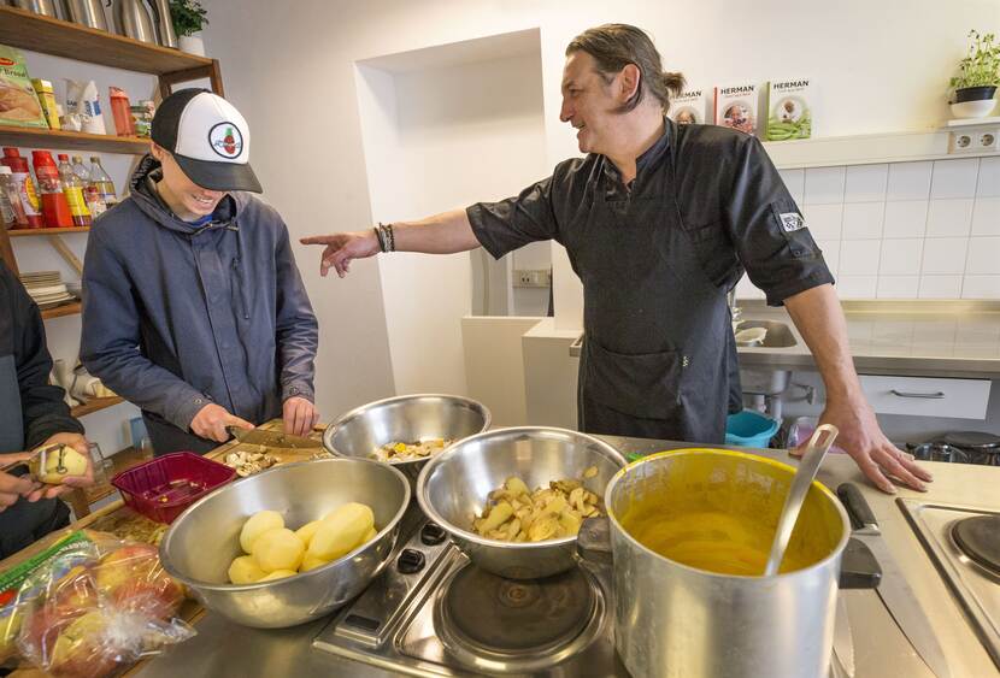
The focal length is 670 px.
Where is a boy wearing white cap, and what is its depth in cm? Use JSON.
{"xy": [200, 288], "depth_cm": 145.1}
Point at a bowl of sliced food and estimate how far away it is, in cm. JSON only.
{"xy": [518, 496], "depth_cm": 94.2}
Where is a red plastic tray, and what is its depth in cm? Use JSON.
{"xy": [170, 484], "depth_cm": 116.6}
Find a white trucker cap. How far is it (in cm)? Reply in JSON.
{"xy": [206, 140], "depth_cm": 129.9}
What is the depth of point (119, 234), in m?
1.377
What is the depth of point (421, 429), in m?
1.250
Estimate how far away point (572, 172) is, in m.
1.448
